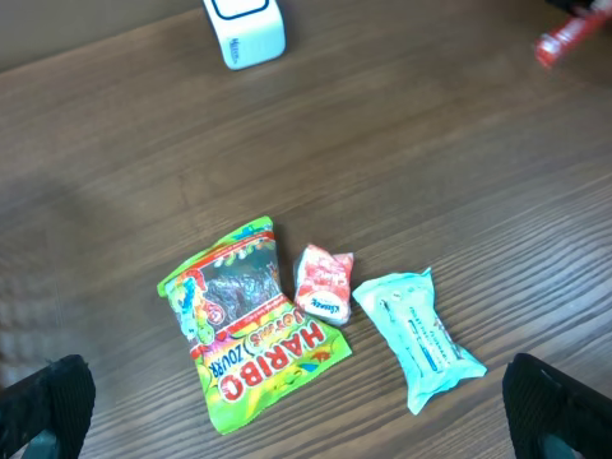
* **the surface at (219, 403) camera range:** 14.5in
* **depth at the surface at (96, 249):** 18.2in
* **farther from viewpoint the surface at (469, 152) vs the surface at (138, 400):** the surface at (469, 152)
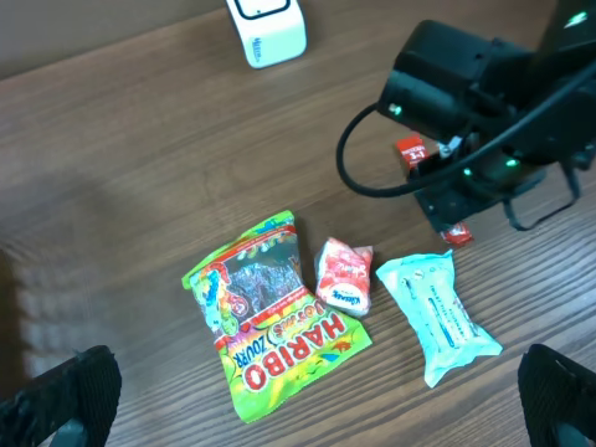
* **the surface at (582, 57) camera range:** 7.1in
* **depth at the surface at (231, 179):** 19.8in
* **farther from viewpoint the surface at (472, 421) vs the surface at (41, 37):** the surface at (41, 37)
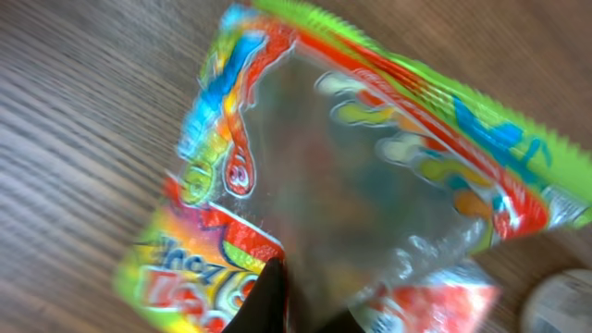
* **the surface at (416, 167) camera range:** 6.2in
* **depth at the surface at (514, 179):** 6.7in
